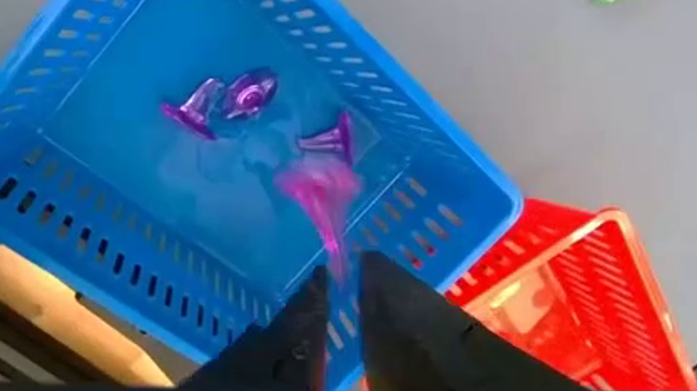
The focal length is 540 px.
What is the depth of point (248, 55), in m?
0.204
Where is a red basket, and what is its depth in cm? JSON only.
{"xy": [575, 303], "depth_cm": 26.5}
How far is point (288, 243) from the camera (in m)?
0.237
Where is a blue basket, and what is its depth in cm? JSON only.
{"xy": [72, 96], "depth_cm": 19.8}
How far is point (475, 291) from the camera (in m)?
0.203
